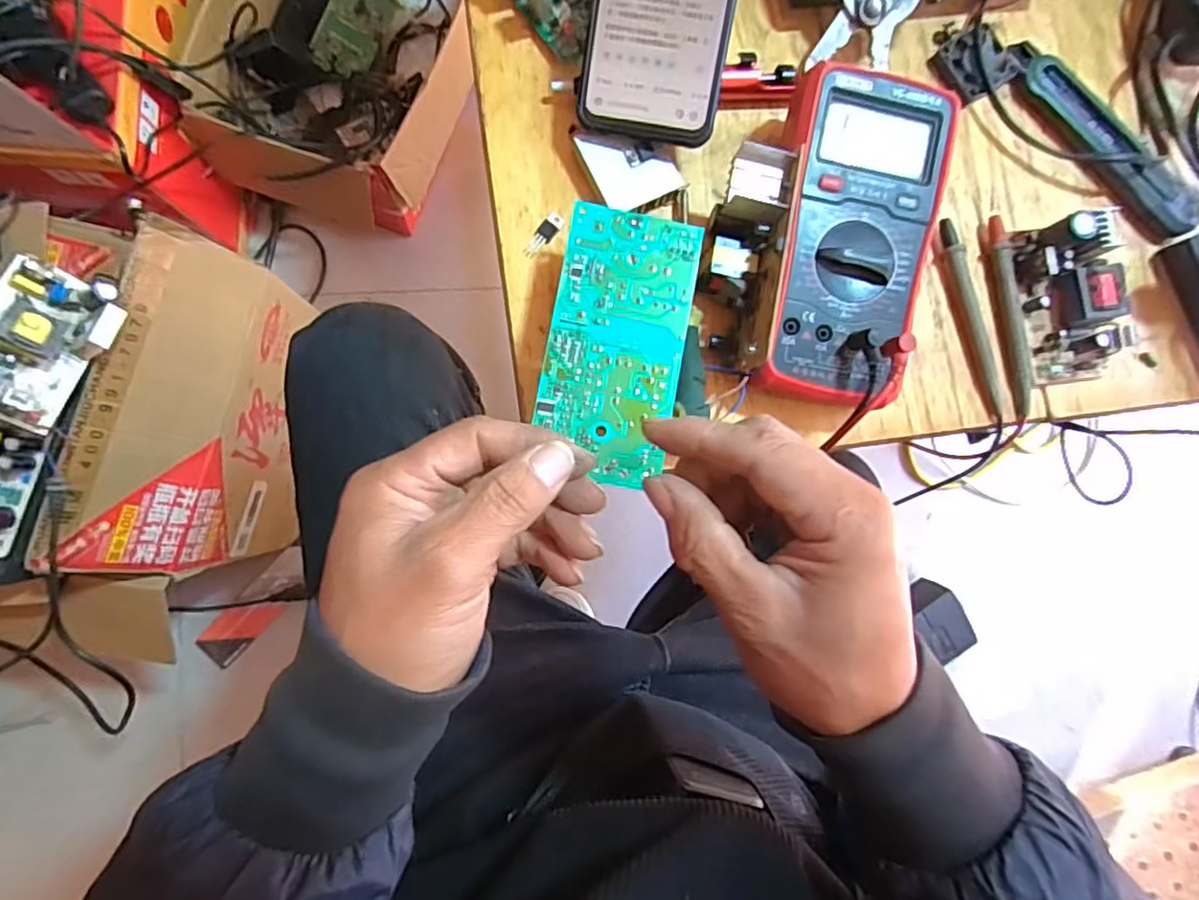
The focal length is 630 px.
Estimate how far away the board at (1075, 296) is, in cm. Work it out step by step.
Endpoints: (1060, 219), (1091, 379)
Actual size ≈ 10.0 cm
Apparent size = √((1091 − 1060)² + (379 − 219)²) = 163 px
Depth = focal length × actual size ÷ apparent size = 630 × 10.0 ÷ 163 = 38.7 cm
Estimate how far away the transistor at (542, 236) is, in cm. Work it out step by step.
Endpoints: (561, 215), (526, 254)
Actual size ≈ 3.1 cm
Apparent size = √((561 − 526)² + (254 − 215)²) = 52 px
Depth = focal length × actual size ÷ apparent size = 630 × 3.1 ÷ 52 = 37.6 cm
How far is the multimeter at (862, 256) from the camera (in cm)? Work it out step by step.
Endpoints: (883, 73), (813, 401)
Actual size ≈ 19.3 cm
Apparent size = √((883 − 813)² + (401 − 73)²) = 335 px
Depth = focal length × actual size ÷ apparent size = 630 × 19.3 ÷ 335 = 36.3 cm
